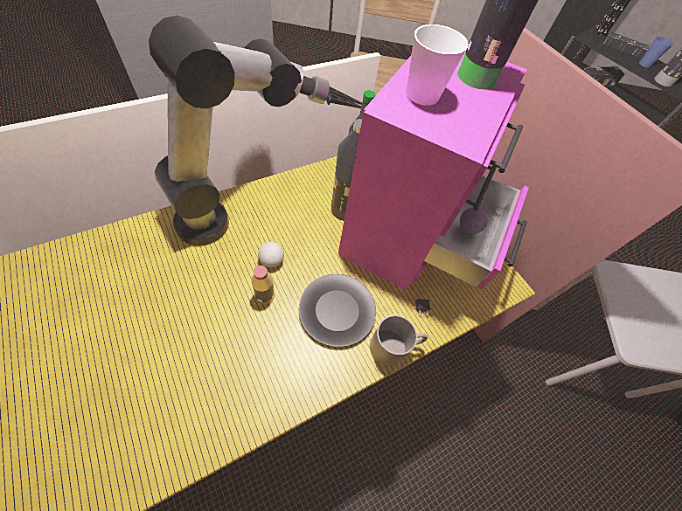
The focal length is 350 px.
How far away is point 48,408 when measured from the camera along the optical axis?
713mm

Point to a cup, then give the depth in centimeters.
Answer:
(432, 63), 53.9 centimeters

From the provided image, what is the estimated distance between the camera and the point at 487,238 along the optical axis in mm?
893

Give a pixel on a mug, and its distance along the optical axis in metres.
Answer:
(394, 340), 0.857 metres

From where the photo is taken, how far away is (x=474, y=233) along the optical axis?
0.867 meters

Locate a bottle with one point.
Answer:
(262,285)

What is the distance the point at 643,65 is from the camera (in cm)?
159.5

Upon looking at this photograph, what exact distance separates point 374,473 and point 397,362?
0.823 m

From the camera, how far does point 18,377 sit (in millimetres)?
736

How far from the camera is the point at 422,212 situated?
2.262 ft

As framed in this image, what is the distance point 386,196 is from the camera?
0.705 meters

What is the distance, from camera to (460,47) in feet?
1.846

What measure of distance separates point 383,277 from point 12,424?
84.6 centimetres

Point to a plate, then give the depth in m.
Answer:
[337,310], 0.882 m

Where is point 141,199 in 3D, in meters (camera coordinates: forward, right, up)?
(1.229, -0.699, 0.195)

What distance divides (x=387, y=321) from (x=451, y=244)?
0.253 m

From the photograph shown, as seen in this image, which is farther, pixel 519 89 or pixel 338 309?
pixel 338 309

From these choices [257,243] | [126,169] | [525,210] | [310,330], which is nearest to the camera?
[310,330]

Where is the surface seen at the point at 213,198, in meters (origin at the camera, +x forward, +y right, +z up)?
(0.843, -0.305, 0.136)

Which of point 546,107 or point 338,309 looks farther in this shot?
point 546,107

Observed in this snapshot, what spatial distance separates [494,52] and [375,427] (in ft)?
4.499
